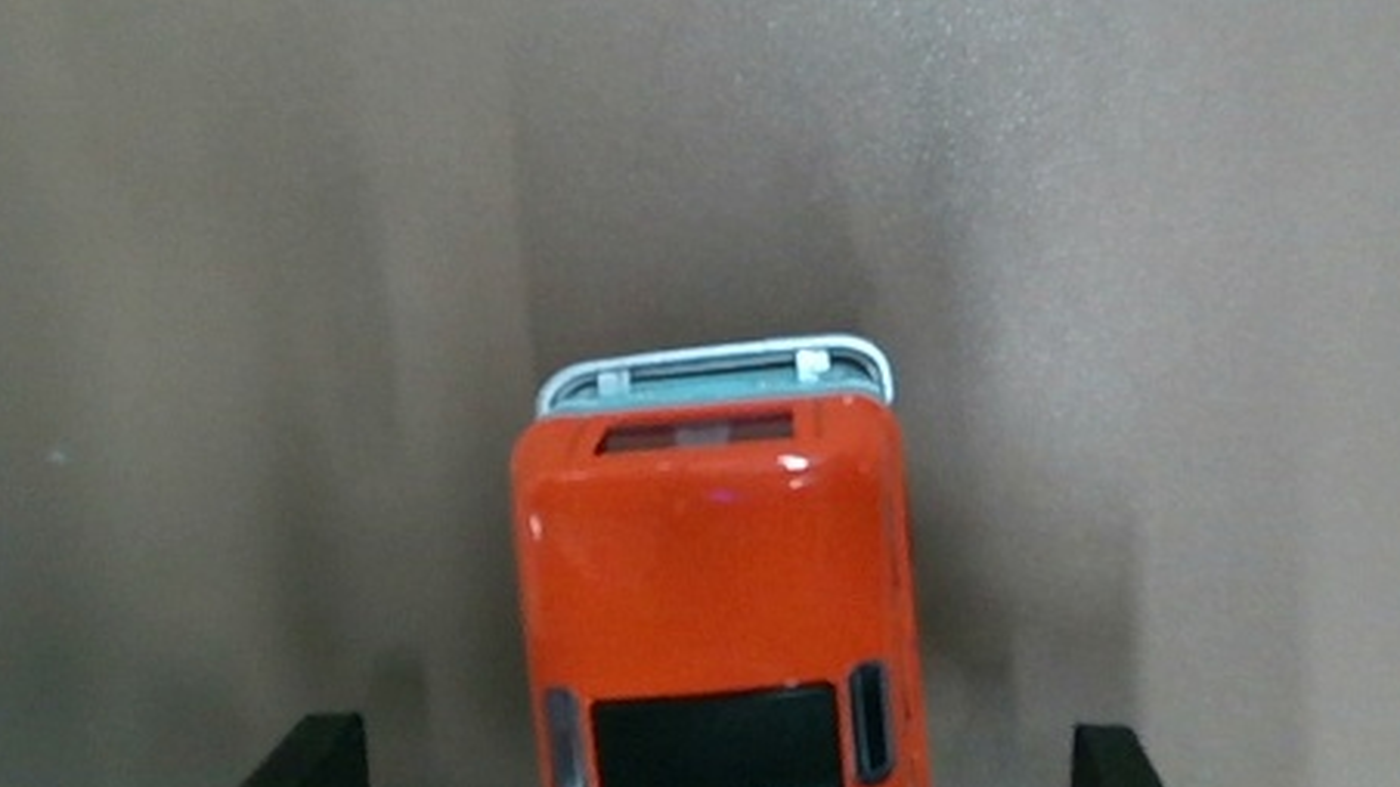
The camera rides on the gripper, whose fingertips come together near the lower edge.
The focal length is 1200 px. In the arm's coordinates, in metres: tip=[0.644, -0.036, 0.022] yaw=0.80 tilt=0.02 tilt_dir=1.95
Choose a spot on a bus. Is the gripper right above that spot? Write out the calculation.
Bus: pixel (732, 732)
Spot straight below the gripper: (730, 754)
Error right in the image ≈ 0.001 m
Error up in the image ≈ 0.015 m
Image right, in the arm's axes = (cos(yaw), sin(yaw)) = (cos(0.80), sin(0.80)) = (0.697, 0.717)
Image up, in the arm's axes = (-sin(yaw), cos(yaw)) = (-0.717, 0.697)
Move = error right · image right + error up · image up = 0.001 · (0.697, 0.717) + 0.015 · (-0.717, 0.697) = (-0.010, 0.011) m
Target = tip + move = (0.644, -0.036) + (-0.010, 0.011) = (0.634, -0.025) m
Length of the move = √((-0.010)² + 0.011²) = 0.015 m
Lined up (within 0.02 m)? 0.015 < 0.02, so yes
